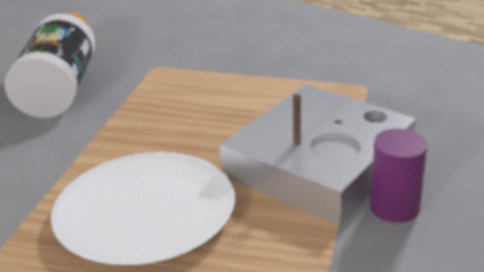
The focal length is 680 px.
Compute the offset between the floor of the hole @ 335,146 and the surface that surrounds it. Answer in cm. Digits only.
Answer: 0.6
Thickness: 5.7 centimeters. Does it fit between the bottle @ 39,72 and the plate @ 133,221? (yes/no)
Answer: Yes
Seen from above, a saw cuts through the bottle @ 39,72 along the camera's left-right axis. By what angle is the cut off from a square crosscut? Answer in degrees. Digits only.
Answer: 1
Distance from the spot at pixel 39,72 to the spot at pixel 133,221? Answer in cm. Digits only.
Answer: 21.7
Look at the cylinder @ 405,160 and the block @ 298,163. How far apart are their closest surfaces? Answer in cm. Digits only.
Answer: 0.4
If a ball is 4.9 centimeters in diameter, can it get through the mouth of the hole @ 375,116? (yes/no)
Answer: No
